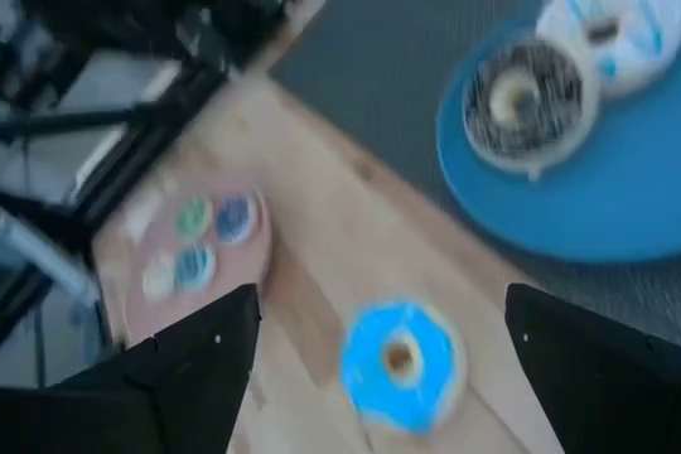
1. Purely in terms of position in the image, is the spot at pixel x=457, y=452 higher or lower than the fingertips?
Lower.
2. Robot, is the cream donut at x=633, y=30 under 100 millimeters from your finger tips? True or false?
False.
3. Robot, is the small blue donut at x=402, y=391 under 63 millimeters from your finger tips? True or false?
False.
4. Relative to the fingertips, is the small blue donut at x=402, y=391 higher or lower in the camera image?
Lower.
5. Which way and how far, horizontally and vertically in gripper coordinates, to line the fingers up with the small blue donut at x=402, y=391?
24 millimeters to the right, then 118 millimeters down.
